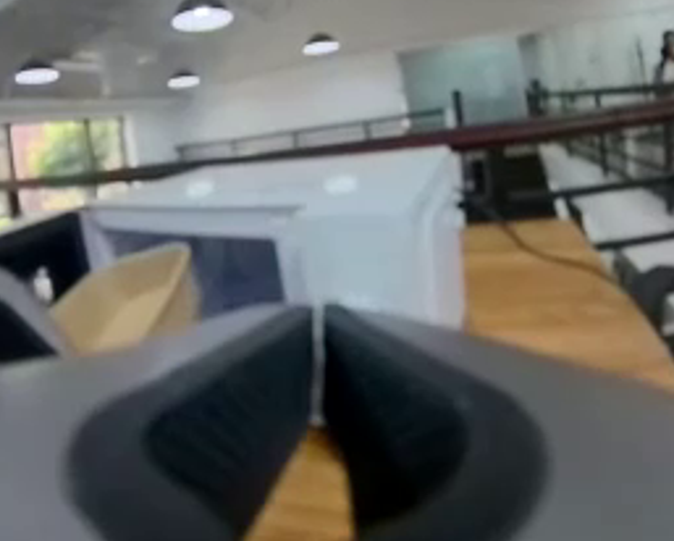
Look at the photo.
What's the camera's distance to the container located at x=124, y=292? 36.4 cm
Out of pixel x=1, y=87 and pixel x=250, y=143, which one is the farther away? pixel x=250, y=143
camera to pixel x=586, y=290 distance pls 60.1 cm
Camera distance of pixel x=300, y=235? 30.4 cm
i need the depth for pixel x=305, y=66 577.7 cm
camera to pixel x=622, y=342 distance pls 46.9 cm
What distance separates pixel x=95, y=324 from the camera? 32.5 cm
